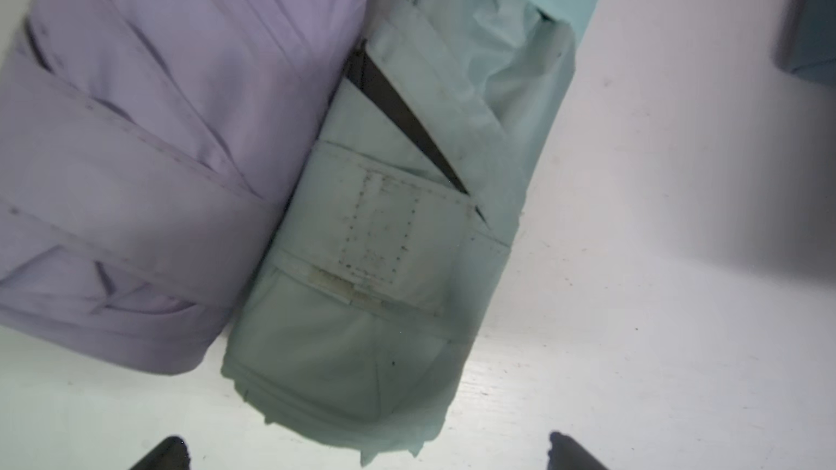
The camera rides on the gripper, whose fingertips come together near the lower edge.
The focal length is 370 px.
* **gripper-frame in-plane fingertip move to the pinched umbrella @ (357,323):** left 0.5 centimetres and up 2.5 centimetres
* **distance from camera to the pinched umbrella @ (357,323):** 10.1 centimetres
